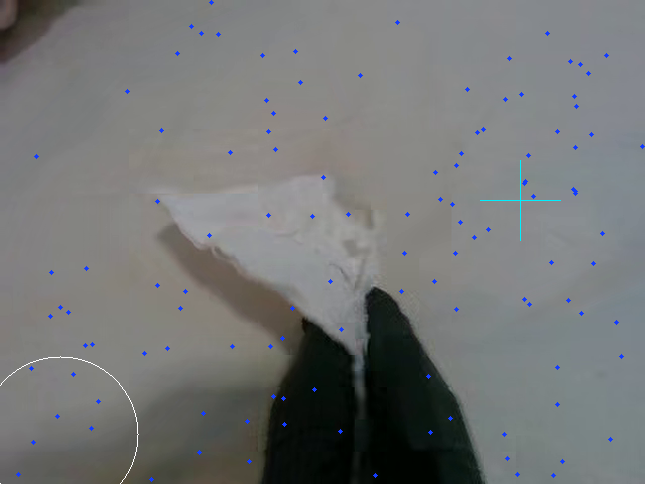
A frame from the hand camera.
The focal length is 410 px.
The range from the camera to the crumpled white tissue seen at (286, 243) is 11.2cm.
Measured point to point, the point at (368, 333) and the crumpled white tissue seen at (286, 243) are 4.2cm apart.
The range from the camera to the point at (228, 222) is 12.0cm.
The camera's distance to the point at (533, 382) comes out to 9.1cm.
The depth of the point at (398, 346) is 7.2cm.
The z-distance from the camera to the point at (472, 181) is 12.5cm.
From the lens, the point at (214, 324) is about 10.7cm away.
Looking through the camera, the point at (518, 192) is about 12.0cm away.
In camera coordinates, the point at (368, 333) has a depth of 7.9cm.
